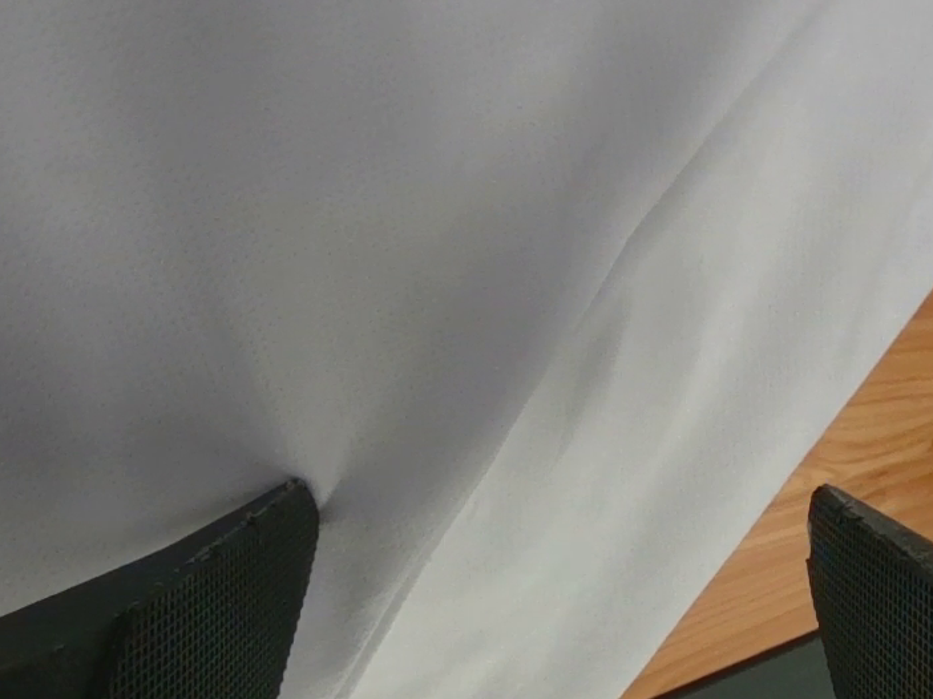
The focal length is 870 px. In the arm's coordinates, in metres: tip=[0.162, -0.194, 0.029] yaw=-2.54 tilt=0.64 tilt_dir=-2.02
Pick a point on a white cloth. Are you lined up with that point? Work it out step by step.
White cloth: at (451, 207)
Where the gripper would land if lowered straight down: (484, 427)
Offset right in the picture ≈ -0.004 m
Offset up in the picture ≈ 0.045 m
Picture right, in the arm's axes = (cos(yaw), sin(yaw)) = (cos(-2.54), sin(-2.54)) = (-0.824, -0.566)
Picture up, in the arm's axes = (-sin(yaw), cos(yaw)) = (0.566, -0.824)
Move = offset right × picture right + offset up × picture up = -0.004 × (-0.824, -0.566) + 0.045 × (0.566, -0.824) = (0.029, -0.035) m
Goal = tip + move = (0.162, -0.194) + (0.029, -0.035) = (0.191, -0.229) m
Distance to move = √(0.029² + (-0.035)²) = 0.045 m
Lined up (within 0.02 m)? 0.045 ≥ 0.02, so no
